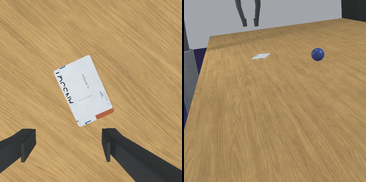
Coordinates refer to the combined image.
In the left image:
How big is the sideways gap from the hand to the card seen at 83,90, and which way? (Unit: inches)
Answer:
0.5 inches right
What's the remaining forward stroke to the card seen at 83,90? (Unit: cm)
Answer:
11.8 centimeters
